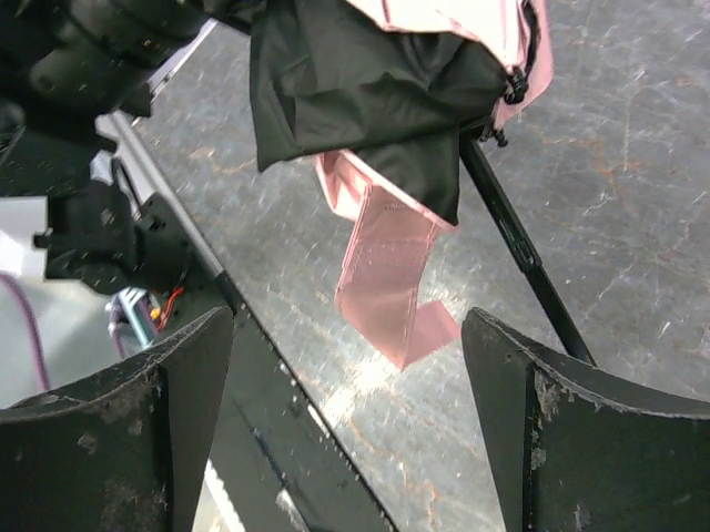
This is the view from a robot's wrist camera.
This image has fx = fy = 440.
Say which is nearer to the lens: the surface at (486,92) or the surface at (467,462). Answer: the surface at (486,92)
Say which is nearer to the lens: the surface at (170,492) or the surface at (645,126). Answer: the surface at (170,492)
Say which is nearer to the lens: the surface at (638,498) or the surface at (589,287). Answer: the surface at (638,498)
Give me the direct distance from the surface at (109,200) to the surface at (170,492). Answer: approximately 13.2in
